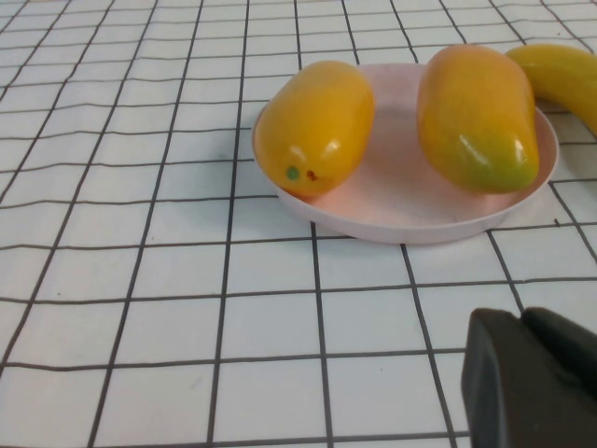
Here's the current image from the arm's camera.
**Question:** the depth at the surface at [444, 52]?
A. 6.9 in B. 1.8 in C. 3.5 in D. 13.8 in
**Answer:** D

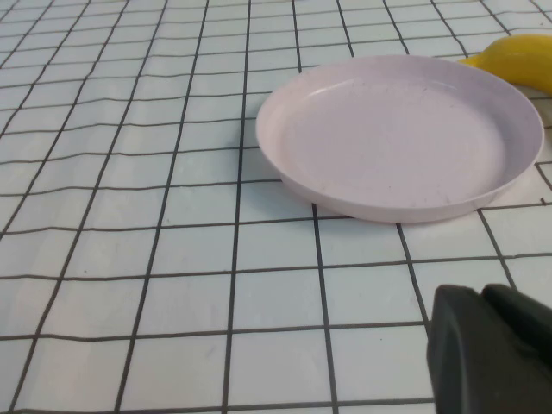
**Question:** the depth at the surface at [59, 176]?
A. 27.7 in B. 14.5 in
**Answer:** B

